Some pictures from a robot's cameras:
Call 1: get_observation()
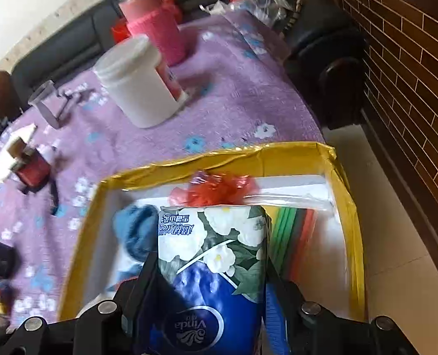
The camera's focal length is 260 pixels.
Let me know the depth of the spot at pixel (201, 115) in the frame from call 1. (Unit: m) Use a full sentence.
The estimated depth of the spot at pixel (201, 115) in the frame from call 1 from the camera is 0.304 m.
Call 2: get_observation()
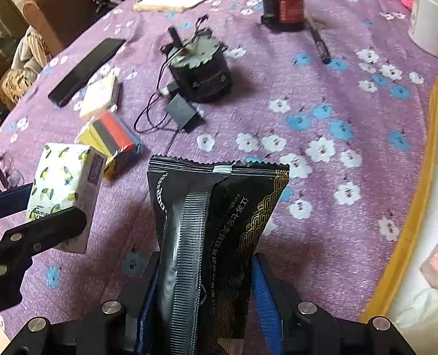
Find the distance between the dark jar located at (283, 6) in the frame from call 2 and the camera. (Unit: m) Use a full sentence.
The distance between the lens and the dark jar located at (283, 6) in the frame from call 2 is 0.271 m.
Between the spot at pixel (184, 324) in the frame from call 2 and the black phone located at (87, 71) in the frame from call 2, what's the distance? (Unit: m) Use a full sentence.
The spot at pixel (184, 324) in the frame from call 2 and the black phone located at (87, 71) in the frame from call 2 are 0.424 m apart.
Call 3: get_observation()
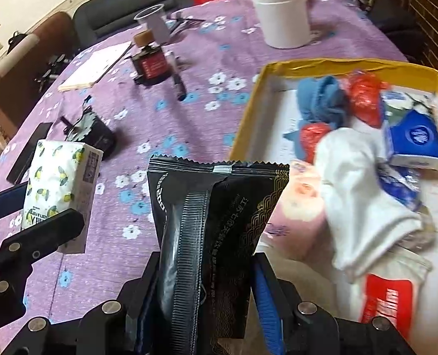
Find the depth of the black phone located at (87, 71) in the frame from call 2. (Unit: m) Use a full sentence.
The z-distance from the camera to the black phone located at (87, 71) in the frame from call 2 is 0.365 m.
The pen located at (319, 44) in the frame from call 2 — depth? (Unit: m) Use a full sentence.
The pen located at (319, 44) in the frame from call 2 lies at roughly 0.274 m from the camera.
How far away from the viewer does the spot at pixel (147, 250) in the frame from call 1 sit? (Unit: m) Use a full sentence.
The spot at pixel (147, 250) in the frame from call 1 is at a depth of 0.187 m.
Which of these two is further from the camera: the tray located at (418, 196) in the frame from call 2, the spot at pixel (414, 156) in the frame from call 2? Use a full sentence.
Of the two, the tray located at (418, 196) in the frame from call 2 and the spot at pixel (414, 156) in the frame from call 2, the farther is the spot at pixel (414, 156) in the frame from call 2.
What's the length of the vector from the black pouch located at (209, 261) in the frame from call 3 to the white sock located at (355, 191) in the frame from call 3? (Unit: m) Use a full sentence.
Between the black pouch located at (209, 261) in the frame from call 3 and the white sock located at (355, 191) in the frame from call 3, the distance is 0.109 m.
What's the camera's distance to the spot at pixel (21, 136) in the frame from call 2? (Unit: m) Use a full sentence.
The estimated depth of the spot at pixel (21, 136) in the frame from call 2 from the camera is 0.341 m.
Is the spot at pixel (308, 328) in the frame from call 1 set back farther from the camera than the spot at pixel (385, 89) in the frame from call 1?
No
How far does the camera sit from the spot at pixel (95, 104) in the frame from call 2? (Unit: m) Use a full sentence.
The spot at pixel (95, 104) in the frame from call 2 lies at roughly 0.288 m from the camera.
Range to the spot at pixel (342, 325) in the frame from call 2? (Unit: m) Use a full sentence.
Judging by eye, the spot at pixel (342, 325) in the frame from call 2 is 0.072 m from the camera.
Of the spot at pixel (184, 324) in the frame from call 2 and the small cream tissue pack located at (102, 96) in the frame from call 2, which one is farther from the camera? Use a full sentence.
Seen from the camera, of the small cream tissue pack located at (102, 96) in the frame from call 2 and the spot at pixel (184, 324) in the frame from call 2 the further one is the small cream tissue pack located at (102, 96) in the frame from call 2.
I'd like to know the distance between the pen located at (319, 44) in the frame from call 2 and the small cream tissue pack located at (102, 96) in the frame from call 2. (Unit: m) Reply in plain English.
Straight-line distance, the pen located at (319, 44) in the frame from call 2 to the small cream tissue pack located at (102, 96) in the frame from call 2: 0.285 m.
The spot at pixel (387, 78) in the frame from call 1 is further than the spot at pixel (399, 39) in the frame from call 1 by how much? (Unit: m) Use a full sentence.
How much farther the spot at pixel (387, 78) in the frame from call 1 is than the spot at pixel (399, 39) in the frame from call 1 from the camera: 0.186 m.
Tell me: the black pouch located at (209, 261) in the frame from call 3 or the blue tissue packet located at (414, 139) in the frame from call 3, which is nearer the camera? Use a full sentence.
Of the black pouch located at (209, 261) in the frame from call 3 and the blue tissue packet located at (414, 139) in the frame from call 3, the lower depth value goes to the black pouch.
